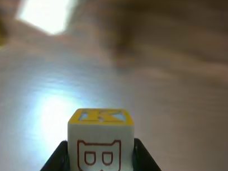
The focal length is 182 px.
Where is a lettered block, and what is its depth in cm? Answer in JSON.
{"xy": [100, 157], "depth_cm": 7.7}
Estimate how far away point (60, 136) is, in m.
0.188
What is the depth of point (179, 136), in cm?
18.2
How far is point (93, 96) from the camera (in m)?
0.173
